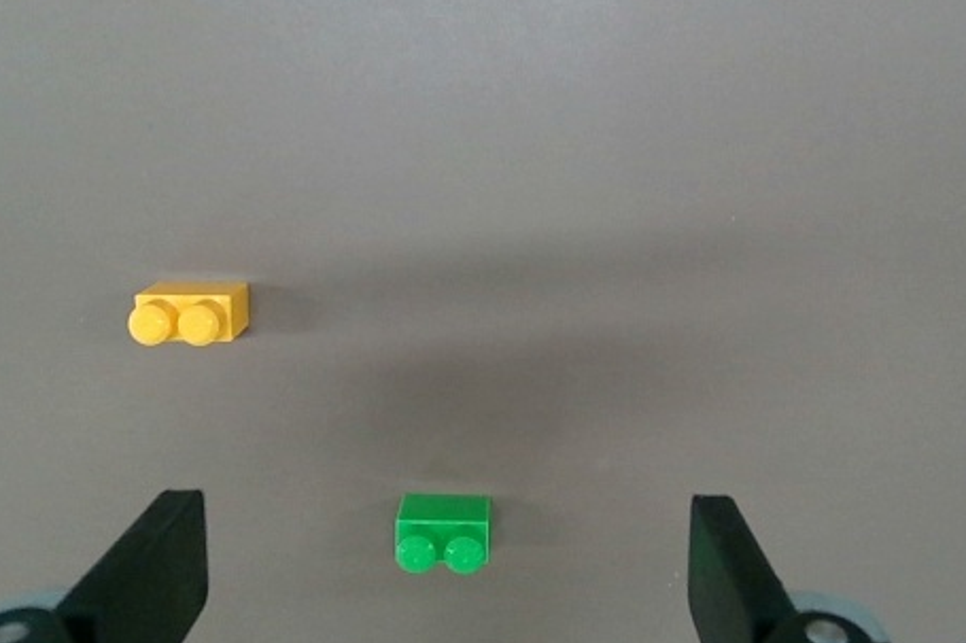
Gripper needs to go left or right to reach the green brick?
Left.
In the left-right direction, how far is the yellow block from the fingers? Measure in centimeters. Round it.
20 cm left.
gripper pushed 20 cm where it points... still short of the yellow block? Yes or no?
Yes.
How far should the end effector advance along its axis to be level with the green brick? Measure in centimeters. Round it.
37 cm.
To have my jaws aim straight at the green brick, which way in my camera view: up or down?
Down.
